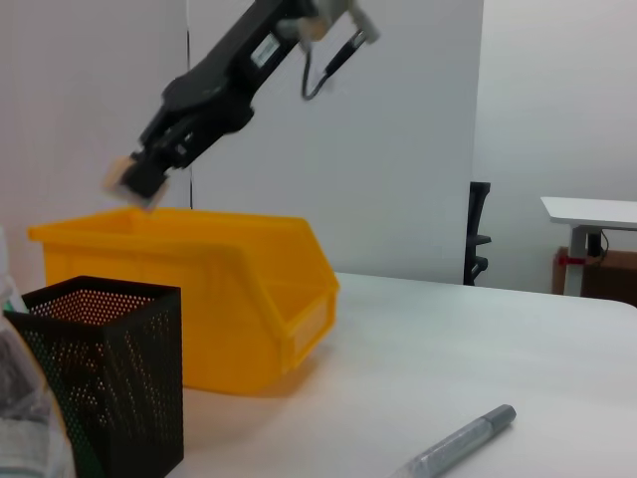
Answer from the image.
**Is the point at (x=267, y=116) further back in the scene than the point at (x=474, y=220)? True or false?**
False

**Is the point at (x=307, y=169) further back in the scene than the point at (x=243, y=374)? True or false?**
True

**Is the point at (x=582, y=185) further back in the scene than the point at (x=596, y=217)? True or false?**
True

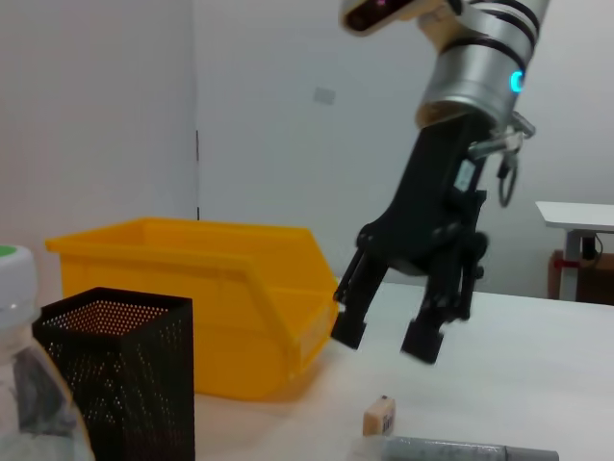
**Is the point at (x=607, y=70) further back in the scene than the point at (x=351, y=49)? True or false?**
True

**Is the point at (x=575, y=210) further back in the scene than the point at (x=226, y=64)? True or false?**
True

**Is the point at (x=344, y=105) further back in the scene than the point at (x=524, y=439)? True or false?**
True

